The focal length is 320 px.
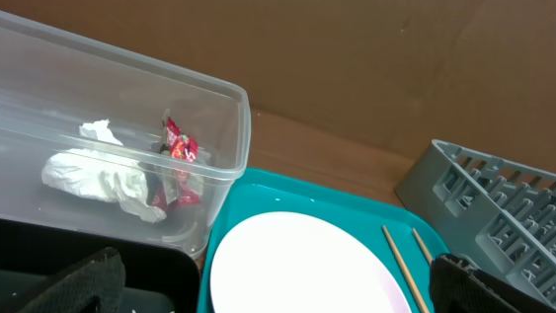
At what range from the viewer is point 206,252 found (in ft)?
0.943

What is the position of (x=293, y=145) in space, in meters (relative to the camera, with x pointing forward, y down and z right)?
(0.543, -0.019, 0.027)

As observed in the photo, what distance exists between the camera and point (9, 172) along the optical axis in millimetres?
277

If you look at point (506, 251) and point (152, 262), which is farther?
point (506, 251)

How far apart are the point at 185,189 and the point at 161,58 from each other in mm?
392

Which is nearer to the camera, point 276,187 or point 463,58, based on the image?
point 276,187

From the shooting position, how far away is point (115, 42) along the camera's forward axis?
1.796 ft

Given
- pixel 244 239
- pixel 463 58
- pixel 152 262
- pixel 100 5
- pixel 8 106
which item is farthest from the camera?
pixel 463 58

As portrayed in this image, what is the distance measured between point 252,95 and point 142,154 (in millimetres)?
402

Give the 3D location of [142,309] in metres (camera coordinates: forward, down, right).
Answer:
(0.233, 0.111, -0.098)

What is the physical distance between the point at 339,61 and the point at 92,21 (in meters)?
0.425

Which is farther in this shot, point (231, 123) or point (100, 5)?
point (100, 5)

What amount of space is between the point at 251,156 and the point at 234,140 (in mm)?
160

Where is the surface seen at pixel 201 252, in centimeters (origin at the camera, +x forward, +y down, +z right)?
(29.1, 8.7, -6.9)

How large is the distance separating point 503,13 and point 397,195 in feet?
1.172

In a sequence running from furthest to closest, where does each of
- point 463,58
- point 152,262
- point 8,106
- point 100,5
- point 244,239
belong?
point 463,58, point 100,5, point 8,106, point 244,239, point 152,262

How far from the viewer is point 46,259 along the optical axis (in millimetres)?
222

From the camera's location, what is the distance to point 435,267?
0.310ft

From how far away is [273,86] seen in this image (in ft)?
1.947

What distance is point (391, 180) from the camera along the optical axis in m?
0.567

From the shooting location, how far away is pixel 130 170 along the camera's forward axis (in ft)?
0.938

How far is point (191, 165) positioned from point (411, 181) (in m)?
0.394

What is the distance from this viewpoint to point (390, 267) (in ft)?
1.205
